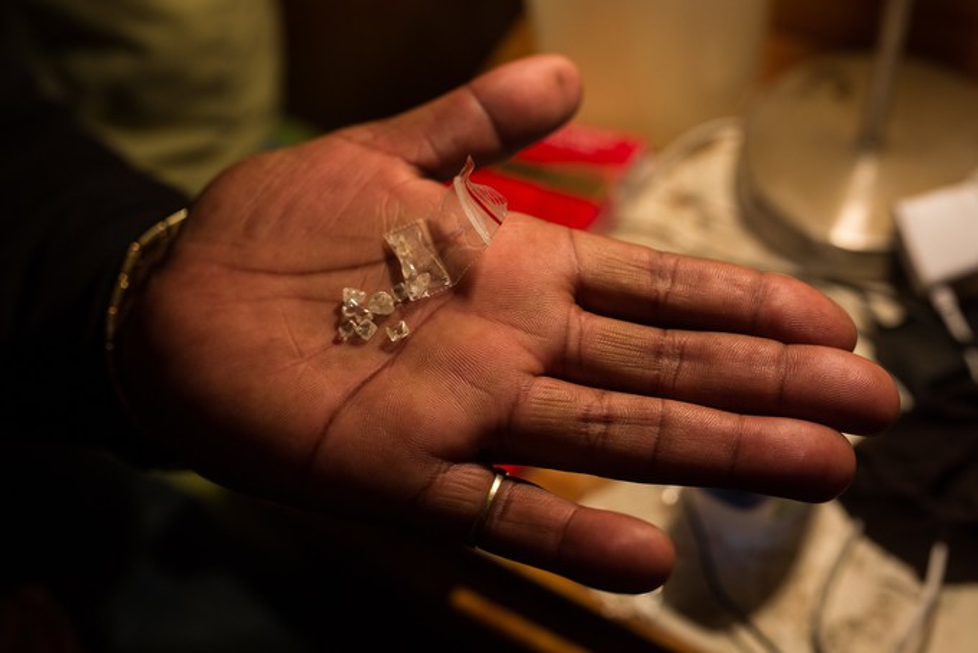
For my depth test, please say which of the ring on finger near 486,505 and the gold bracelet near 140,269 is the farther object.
The gold bracelet
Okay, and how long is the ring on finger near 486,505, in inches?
Around 0.7 inches
